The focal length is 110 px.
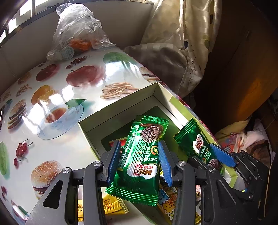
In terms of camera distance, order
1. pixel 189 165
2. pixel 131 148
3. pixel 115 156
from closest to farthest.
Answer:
1. pixel 189 165
2. pixel 115 156
3. pixel 131 148

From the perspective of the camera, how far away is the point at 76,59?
25.7 centimetres

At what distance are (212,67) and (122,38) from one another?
0.572 m

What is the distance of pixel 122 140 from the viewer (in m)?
0.152

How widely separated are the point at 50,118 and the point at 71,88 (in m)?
0.082

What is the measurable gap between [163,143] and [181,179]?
5.5 cm

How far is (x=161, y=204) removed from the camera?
9.1 cm

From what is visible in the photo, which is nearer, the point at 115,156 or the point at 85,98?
the point at 115,156

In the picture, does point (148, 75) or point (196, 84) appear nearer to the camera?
point (148, 75)

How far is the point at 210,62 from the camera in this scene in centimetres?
48.4

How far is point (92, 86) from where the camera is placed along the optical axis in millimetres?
205

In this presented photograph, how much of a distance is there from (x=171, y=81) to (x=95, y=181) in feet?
1.646

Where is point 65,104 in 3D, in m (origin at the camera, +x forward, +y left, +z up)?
(0.173, 0.143, 0.022)

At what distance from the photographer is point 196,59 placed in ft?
1.287

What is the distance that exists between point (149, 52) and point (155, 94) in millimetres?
344

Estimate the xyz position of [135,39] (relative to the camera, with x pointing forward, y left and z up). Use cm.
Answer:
(48.1, 1.2, 42.4)

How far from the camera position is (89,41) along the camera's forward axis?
25.1 cm

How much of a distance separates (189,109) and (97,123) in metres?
0.182

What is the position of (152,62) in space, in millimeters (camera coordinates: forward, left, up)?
(447, -67, 250)

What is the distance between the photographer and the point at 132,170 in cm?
10.0

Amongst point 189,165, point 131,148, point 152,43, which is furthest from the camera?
point 152,43

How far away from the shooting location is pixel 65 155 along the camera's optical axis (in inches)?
5.06

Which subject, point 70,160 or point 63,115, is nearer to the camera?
point 70,160
